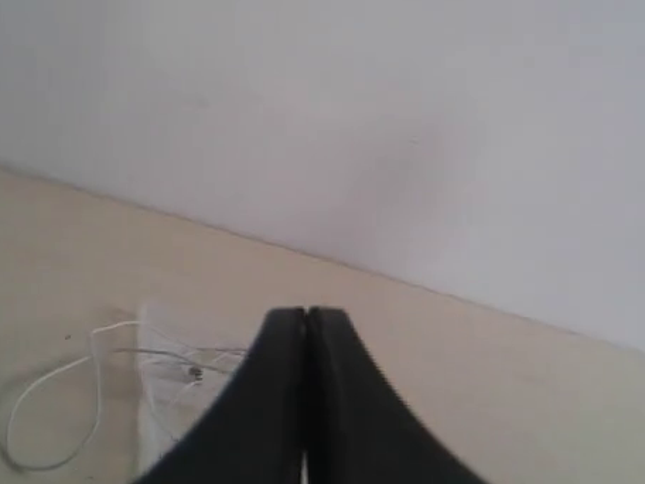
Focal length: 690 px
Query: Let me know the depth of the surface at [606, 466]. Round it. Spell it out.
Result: sixty-five centimetres
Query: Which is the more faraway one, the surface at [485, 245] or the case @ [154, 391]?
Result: the surface at [485, 245]
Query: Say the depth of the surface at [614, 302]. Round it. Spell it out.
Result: ninety-six centimetres
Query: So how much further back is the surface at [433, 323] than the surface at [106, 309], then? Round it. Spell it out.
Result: twenty-three centimetres
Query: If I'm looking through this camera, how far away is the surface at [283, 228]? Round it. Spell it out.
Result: seventy-four centimetres
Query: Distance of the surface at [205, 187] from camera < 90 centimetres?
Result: yes
